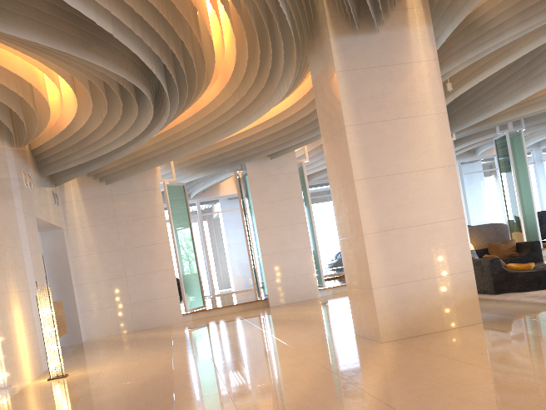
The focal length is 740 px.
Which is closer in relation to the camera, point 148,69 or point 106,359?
point 148,69

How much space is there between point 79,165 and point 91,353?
409 cm

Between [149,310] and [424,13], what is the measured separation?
36.5 ft

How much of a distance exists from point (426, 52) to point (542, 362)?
429 cm

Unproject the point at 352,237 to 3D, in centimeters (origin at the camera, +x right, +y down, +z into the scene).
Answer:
(96, 40, 885)

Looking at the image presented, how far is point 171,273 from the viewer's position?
17.8 meters

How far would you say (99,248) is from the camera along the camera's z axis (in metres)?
17.6

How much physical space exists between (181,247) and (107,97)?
6.51m

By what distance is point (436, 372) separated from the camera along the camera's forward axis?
236 inches

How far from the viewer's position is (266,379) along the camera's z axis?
23.5ft

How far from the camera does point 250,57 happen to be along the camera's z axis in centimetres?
1086

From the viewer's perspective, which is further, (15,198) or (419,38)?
(15,198)

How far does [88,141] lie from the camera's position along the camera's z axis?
13318 millimetres

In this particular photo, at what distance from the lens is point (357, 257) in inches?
345

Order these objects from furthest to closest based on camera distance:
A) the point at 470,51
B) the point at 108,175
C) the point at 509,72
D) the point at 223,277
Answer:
the point at 223,277 > the point at 108,175 > the point at 509,72 > the point at 470,51

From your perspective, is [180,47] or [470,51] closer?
[180,47]

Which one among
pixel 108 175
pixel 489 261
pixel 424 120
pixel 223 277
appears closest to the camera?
pixel 424 120

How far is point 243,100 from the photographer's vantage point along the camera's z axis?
40.4 feet

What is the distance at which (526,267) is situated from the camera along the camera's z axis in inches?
440

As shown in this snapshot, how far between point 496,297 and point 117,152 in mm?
7445

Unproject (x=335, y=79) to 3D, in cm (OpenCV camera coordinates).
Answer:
(71, -143, 855)

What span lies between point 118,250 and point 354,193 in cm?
1032

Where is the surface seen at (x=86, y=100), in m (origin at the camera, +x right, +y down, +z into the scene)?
(-2.91, -1.63, 11.91)
